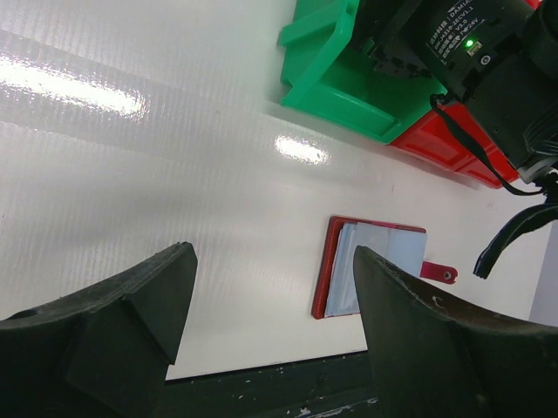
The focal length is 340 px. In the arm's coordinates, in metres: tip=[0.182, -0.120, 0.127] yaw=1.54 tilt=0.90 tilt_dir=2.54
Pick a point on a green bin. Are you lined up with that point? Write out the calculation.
Green bin: pixel (351, 106)
Where the gripper would land, going straight down: (184, 210)
Gap right in the picture ~ 0.119 m
Gap up in the picture ~ 0.078 m
Picture right, in the arm's axes = (cos(yaw), sin(yaw)) = (cos(1.54), sin(1.54)) = (0.031, 1.000)
Picture up, in the arm's axes = (-sin(yaw), cos(yaw)) = (-1.000, 0.031)
Move = gap right * picture right + gap up * picture up = 0.119 * (0.031, 1.000) + 0.078 * (-1.000, 0.031) = (-0.074, 0.121) m
Goal = tip + move = (0.182, -0.120) + (-0.074, 0.121) = (0.108, 0.001) m
Length of the move = sqrt((-0.074)**2 + 0.121**2) = 0.142 m
Lined up (within 0.02 m)? 0.142 >= 0.02, so no
